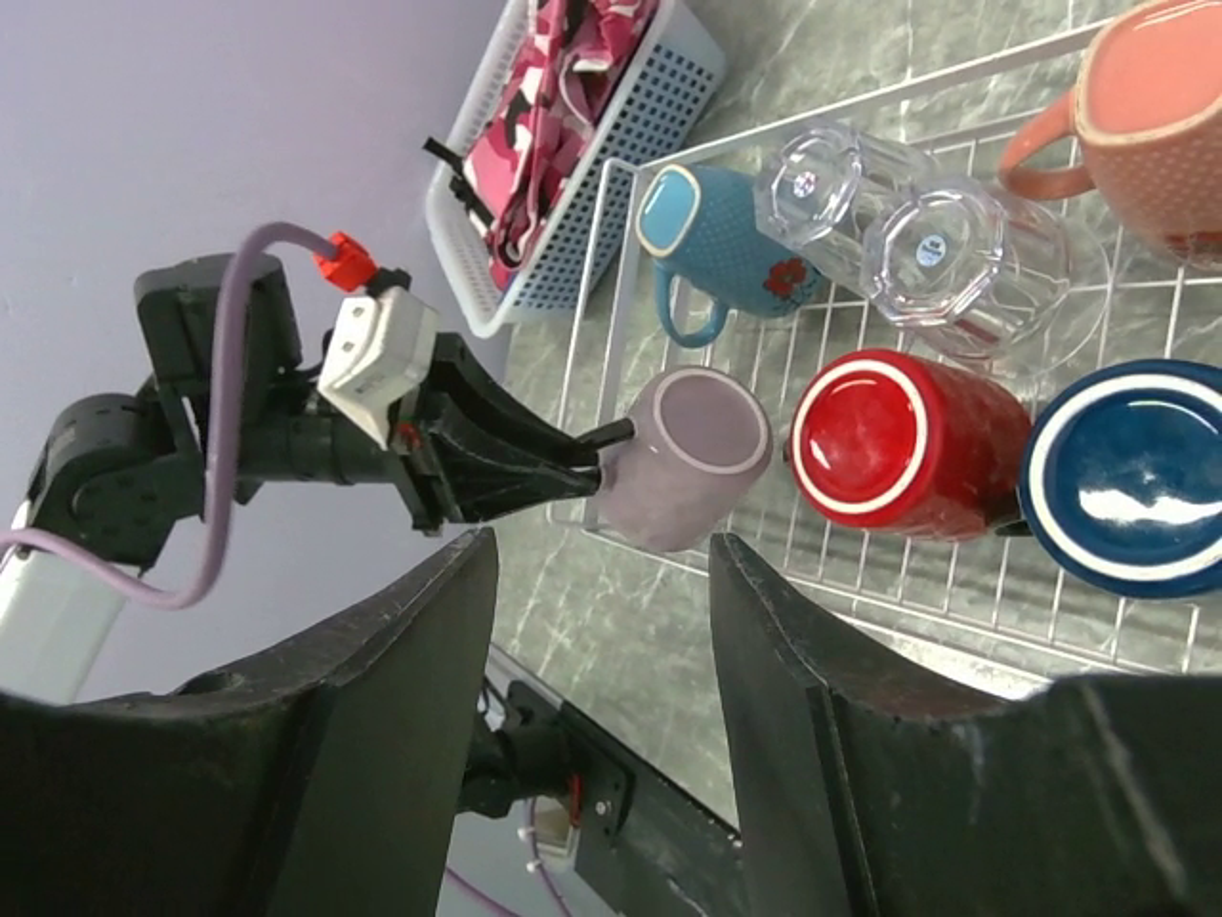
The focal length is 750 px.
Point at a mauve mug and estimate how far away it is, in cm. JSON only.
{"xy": [697, 453], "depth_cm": 39.9}
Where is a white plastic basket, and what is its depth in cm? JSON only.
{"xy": [676, 67], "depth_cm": 57.8}
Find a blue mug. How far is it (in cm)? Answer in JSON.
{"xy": [697, 230], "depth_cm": 42.6}
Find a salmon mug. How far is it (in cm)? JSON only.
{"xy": [1142, 106], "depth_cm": 24.4}
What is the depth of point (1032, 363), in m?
0.39
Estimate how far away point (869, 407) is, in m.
0.34
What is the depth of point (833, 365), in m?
0.36
